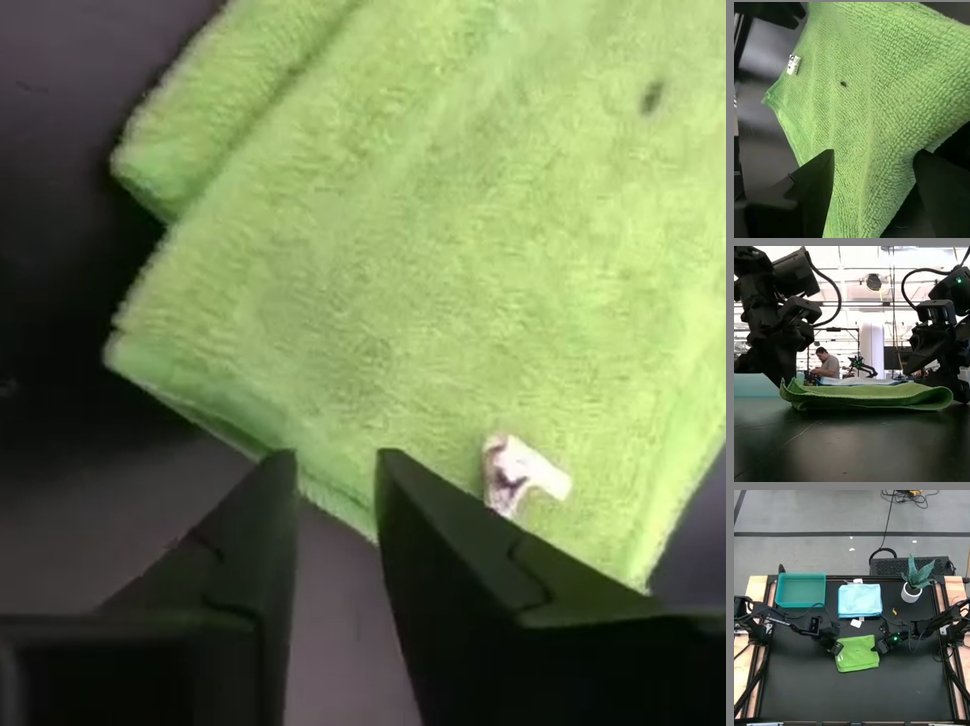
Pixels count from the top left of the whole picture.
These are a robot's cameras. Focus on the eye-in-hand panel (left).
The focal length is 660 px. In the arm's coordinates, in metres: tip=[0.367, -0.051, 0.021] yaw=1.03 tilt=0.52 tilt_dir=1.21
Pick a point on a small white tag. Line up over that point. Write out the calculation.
Small white tag: at (515, 479)
Spot straight below the gripper: (284, 446)
Error right in the image: about 0.055 m
Error up in the image: about -0.016 m
Image right, in the arm's axes = (cos(yaw), sin(yaw)) = (cos(1.03), sin(1.03)) = (0.515, 0.857)
Image up, in the arm's axes = (-sin(yaw), cos(yaw)) = (-0.857, 0.515)
Move = error right * image right + error up * image up = 0.055 * (0.515, 0.857) + (-0.016) * (-0.857, 0.515) = (0.042, 0.039) m
New position = tip + move = (0.367, -0.051) + (0.042, 0.039) = (0.409, -0.012) m
Distance to move = sqrt(0.042^2 + 0.039^2) = 0.057 m
Already lined up (within 0.02 m)? 0.057 >= 0.02, so no
